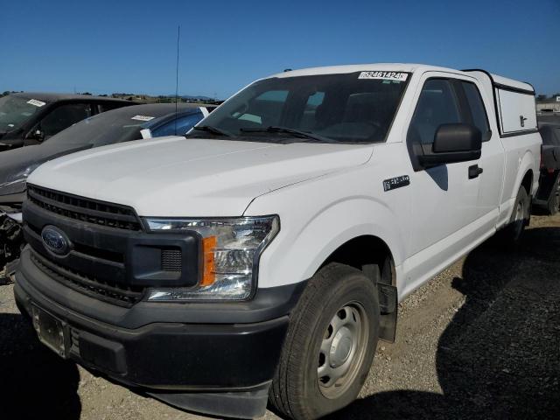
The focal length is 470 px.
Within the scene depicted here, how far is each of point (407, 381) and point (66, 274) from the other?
204 centimetres

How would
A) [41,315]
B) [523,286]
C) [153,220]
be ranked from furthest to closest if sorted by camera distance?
[523,286], [41,315], [153,220]

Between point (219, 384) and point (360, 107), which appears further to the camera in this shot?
point (360, 107)

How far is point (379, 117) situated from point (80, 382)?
2.46 metres

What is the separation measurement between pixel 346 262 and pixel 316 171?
621 millimetres

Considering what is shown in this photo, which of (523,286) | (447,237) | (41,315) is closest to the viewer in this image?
(41,315)

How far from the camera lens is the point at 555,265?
16.6ft

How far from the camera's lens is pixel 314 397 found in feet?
7.48

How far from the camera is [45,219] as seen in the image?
2.34 meters

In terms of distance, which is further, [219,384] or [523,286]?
[523,286]

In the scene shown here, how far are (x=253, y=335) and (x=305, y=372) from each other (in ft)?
1.40

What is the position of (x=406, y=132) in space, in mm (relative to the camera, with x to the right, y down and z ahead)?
(788, -483, 2945)

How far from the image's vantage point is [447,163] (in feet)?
9.95

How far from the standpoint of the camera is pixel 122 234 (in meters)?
1.96

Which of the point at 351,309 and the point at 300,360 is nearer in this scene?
the point at 300,360

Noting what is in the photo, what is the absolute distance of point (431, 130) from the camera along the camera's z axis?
11.0ft

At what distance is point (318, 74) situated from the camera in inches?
144

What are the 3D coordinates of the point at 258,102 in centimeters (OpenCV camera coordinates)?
(-17, -84, 371)

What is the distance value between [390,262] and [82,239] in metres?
1.69

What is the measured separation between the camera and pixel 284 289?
1.98 m

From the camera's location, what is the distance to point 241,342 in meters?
1.89

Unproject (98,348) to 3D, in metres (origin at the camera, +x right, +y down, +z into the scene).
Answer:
(-0.77, 0.59, 2.00)

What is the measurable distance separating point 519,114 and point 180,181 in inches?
176
